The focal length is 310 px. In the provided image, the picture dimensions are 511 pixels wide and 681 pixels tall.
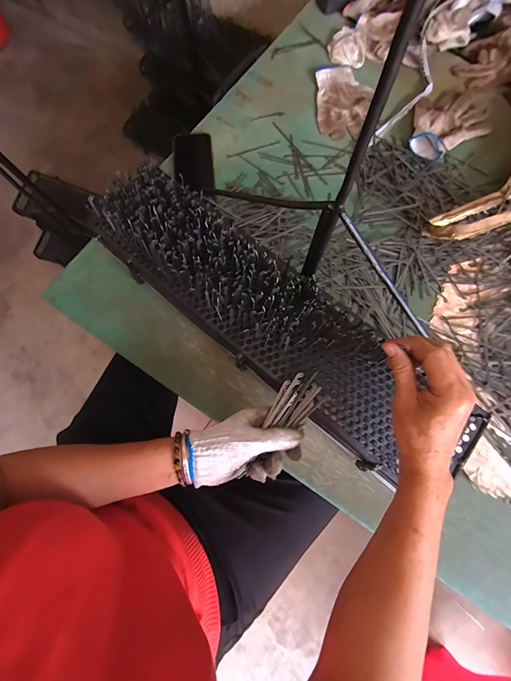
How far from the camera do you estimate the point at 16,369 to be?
110.2 centimetres

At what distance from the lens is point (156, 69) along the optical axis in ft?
3.855

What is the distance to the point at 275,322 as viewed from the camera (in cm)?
38.4

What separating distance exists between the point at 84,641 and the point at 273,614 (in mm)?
943

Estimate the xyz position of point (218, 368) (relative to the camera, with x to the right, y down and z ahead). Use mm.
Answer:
(-59, 45, 484)

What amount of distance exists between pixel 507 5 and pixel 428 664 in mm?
1707

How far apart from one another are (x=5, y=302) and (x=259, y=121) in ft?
3.758

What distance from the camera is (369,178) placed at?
0.582 m

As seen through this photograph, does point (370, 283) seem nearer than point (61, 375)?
Yes

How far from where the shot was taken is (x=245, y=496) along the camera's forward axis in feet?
1.557

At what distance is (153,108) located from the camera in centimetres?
126.6

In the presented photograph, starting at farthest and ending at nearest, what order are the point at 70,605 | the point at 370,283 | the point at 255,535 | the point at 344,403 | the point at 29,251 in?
the point at 29,251
the point at 370,283
the point at 255,535
the point at 344,403
the point at 70,605

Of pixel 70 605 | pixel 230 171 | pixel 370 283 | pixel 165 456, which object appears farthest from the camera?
pixel 230 171

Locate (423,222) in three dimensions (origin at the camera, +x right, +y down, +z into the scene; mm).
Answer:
(304, -214, 553)

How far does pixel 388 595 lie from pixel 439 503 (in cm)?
9.0

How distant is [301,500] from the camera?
1.607ft

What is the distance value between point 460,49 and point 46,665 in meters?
1.118

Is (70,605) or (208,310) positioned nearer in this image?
(70,605)

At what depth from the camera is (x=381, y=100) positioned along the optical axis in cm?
20.2

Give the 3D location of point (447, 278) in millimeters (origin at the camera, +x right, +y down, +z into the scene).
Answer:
(334, -108, 533)

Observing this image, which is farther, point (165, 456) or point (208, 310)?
point (208, 310)

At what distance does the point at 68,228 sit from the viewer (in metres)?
0.892

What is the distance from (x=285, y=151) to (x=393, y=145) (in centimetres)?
21.5
